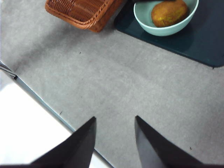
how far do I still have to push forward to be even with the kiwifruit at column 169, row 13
Around 22.8 centimeters to go.
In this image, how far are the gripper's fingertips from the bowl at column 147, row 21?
Close to 28.8 centimeters.
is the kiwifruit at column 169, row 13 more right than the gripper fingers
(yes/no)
Yes
